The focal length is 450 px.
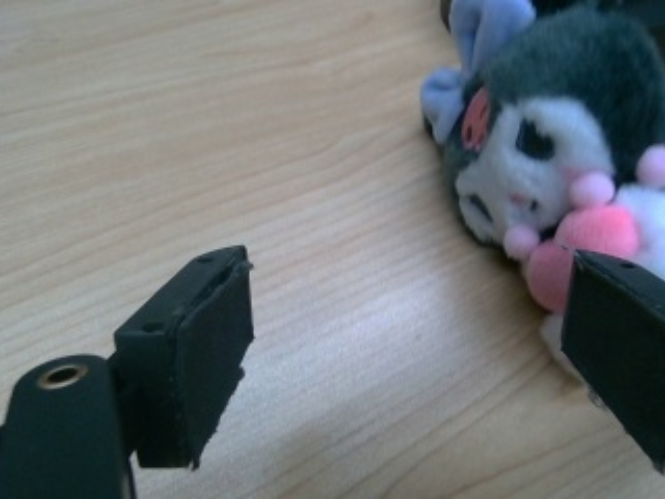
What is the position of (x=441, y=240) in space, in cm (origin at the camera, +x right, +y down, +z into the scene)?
(3.9, -0.3, 16.0)

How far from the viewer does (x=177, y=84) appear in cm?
22.7

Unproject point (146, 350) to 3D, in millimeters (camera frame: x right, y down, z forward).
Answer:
(-27, 15, 68)

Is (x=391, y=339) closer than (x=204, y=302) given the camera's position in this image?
No

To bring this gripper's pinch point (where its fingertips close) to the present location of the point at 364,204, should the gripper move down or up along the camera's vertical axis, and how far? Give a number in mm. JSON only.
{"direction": "up", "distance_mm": 25}

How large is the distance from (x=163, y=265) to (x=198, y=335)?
9.2 cm

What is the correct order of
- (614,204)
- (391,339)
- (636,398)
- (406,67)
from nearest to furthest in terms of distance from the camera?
1. (636,398)
2. (614,204)
3. (391,339)
4. (406,67)

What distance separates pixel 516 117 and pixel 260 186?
0.325 feet

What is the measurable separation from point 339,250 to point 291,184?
0.038m

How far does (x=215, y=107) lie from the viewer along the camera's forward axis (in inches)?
8.42

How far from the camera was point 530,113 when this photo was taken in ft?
0.398

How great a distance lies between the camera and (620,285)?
0.075m

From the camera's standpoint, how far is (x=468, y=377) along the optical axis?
0.425ft

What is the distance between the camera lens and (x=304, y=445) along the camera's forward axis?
0.400 feet

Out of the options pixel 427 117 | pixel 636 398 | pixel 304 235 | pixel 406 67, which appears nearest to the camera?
pixel 636 398

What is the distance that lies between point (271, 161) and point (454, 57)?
116 millimetres

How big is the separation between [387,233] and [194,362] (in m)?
0.101

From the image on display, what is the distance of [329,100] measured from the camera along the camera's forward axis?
0.213 metres

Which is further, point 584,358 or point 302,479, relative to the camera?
point 302,479

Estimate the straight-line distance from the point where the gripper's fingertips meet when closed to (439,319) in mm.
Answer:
36

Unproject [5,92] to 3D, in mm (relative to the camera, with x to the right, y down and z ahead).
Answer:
(-158, -76, 229)

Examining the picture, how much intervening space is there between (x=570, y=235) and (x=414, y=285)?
53 millimetres

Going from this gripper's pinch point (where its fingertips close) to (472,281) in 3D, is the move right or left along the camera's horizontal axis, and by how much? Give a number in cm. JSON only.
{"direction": "right", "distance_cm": 3.0}

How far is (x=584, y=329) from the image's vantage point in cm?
8.5

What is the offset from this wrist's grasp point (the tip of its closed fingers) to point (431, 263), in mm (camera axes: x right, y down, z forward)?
(17, -3, 42)

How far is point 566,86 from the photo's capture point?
117 millimetres
